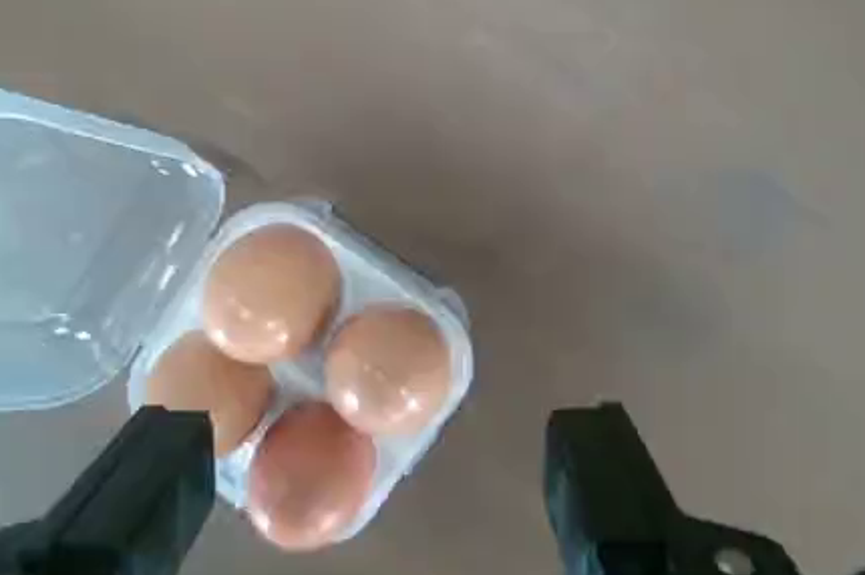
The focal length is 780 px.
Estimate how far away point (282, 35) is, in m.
0.29
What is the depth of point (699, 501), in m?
0.30
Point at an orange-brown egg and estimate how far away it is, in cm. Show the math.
Pixel: (194, 378)
Endpoints: (163, 352), (256, 423)
Size in pixels = √((256 - 163)² + (423 - 352)²) = 117 px
True size ≈ 4.0 cm
Distance from the camera = focal length · true size / size in pixels = 780 · 4.0 / 117 = 26.7 cm
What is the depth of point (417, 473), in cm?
30.9
